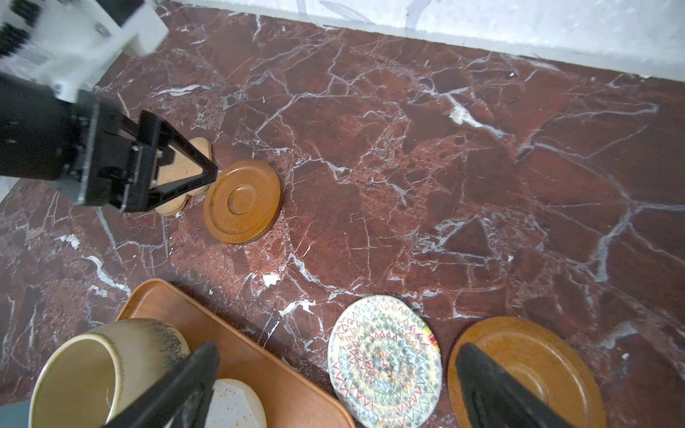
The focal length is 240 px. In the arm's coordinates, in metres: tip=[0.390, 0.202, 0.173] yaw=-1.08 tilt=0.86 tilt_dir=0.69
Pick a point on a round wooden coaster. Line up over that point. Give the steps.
Round wooden coaster: at (243, 195)
Where the gripper would land: (366, 330)
Error right in the image ≈ -0.154 m
Error up in the image ≈ 0.154 m
Image right, in the arm's axes = (cos(yaw), sin(yaw)) = (cos(-1.08), sin(-1.08)) = (0.471, -0.882)
Image up, in the arm's axes = (-sin(yaw), cos(yaw)) = (0.882, 0.471)
Move = error right × image right + error up × image up = -0.154 × (0.471, -0.882) + 0.154 × (0.882, 0.471) = (0.063, 0.208) m
Target = tip + move = (0.390, 0.202) + (0.063, 0.208) = (0.453, 0.410) m
Distance to move = √(0.063² + 0.208²) = 0.217 m
Lined up to begin with (within 0.02 m)? 0.217 ≥ 0.02, so no
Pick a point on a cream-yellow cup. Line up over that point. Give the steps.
Cream-yellow cup: at (105, 366)
Where the gripper would land: (366, 330)
Error right in the image ≈ -0.251 m
Error up in the image ≈ -0.029 m
Image right, in the arm's axes = (cos(yaw), sin(yaw)) = (cos(-1.08), sin(-1.08)) = (0.471, -0.882)
Image up, in the arm's axes = (-sin(yaw), cos(yaw)) = (0.882, 0.471)
Move = error right × image right + error up × image up = -0.251 × (0.471, -0.882) + (-0.029) × (0.882, 0.471) = (-0.144, 0.208) m
Target = tip + move = (0.390, 0.202) + (-0.144, 0.208) = (0.246, 0.410) m
Distance to move = √((-0.144)² + 0.208²) = 0.253 m
Lined up to begin with (within 0.02 m)? 0.253 ≥ 0.02, so no
